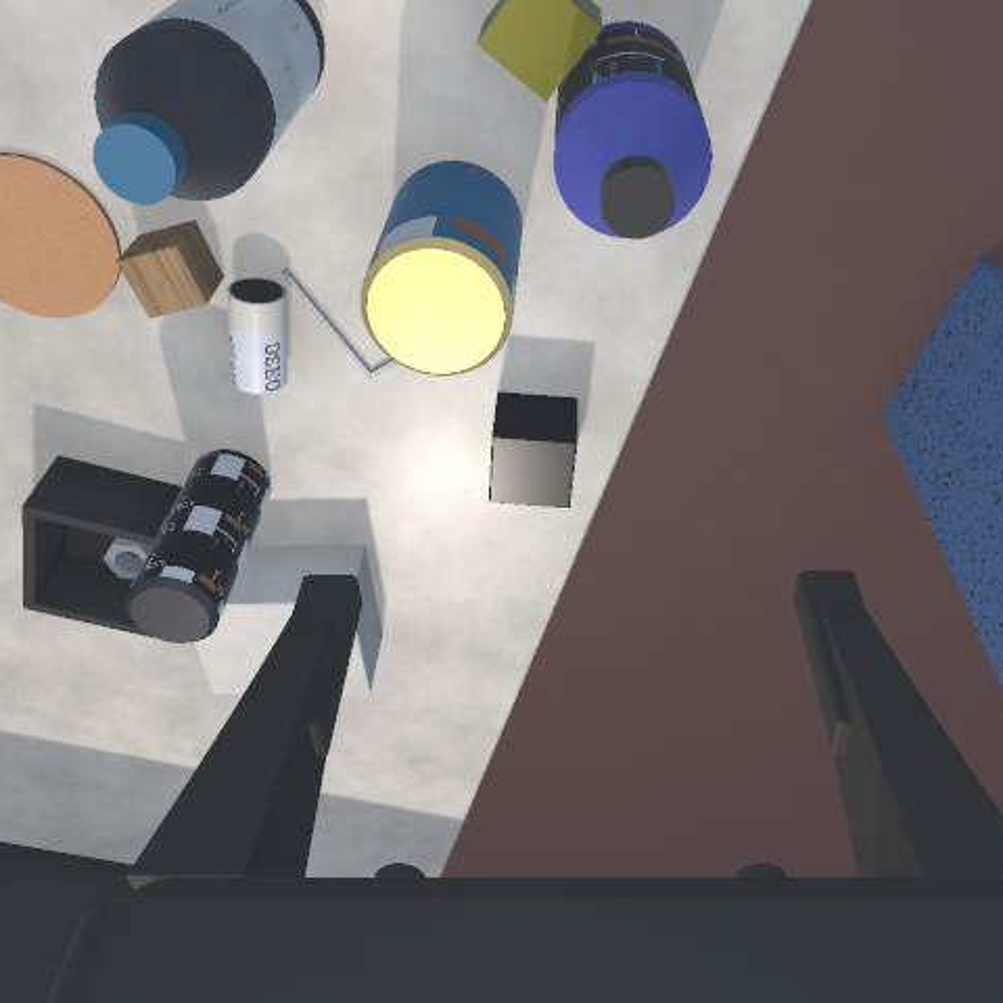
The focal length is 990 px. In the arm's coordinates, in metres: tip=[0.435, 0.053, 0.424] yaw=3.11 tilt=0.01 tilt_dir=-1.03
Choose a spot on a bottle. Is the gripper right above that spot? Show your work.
Bottle: at (630, 134)
Where the gripper would land: (576, 13)
Gap right in the image ~ 0.022 m
Gap up in the image ~ -0.027 m
Image right, in the arm's axes = (cos(yaw), sin(yaw)) = (cos(3.11), sin(3.11)) = (-1.000, 0.032)
Image up, in the arm's axes = (-sin(yaw), cos(yaw)) = (-0.032, -1.000)
Move = gap right * image right + gap up * image up = 0.022 * (-1.000, 0.032) + (-0.027) * (-0.032, -1.000) = (-0.021, 0.028) m
Target = tip + move = (0.435, 0.053) + (-0.021, 0.028) = (0.414, 0.081) m
Length of the move = sqrt((-0.021)**2 + 0.028**2) = 0.035 m
Lined up (within 0.02 m)? 0.035 >= 0.02, so no
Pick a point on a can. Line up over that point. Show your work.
Can: at (446, 270)
Where the gripper would land: (576, 13)
Gap right in the image ~ -0.061 m
Gap up in the image ~ -0.094 m
Image right, in the arm's axes = (cos(yaw), sin(yaw)) = (cos(3.11), sin(3.11)) = (-1.000, 0.032)
Image up, in the arm's axes = (-sin(yaw), cos(yaw)) = (-0.032, -1.000)
Move = gap right * image right + gap up * image up = -0.061 * (-1.000, 0.032) + (-0.094) * (-0.032, -1.000) = (0.064, 0.092) m
Target = tip + move = (0.435, 0.053) + (0.064, 0.092) = (0.499, 0.145) m
Length of the move = sqrt(0.064**2 + 0.092**2) = 0.112 m
Already lined up (within 0.02 m)? 0.112 >= 0.02, so no
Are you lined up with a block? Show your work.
Block: at (533, 450)
Where the gripper would land: (576, 13)
Gap right in the image ~ -0.026 m
Gap up in the image ~ -0.238 m
Image right, in the arm's axes = (cos(yaw), sin(yaw)) = (cos(3.11), sin(3.11)) = (-1.000, 0.032)
Image up, in the arm's axes = (-sin(yaw), cos(yaw)) = (-0.032, -1.000)
Move = gap right * image right + gap up * image up = -0.026 * (-1.000, 0.032) + (-0.238) * (-0.032, -1.000) = (0.034, 0.237) m
Target = tip + move = (0.435, 0.053) + (0.034, 0.237) = (0.469, 0.290) m
Length of the move = sqrt(0.034**2 + 0.237**2) = 0.239 m
Lined up (within 0.02 m)? 0.239 >= 0.02, so no
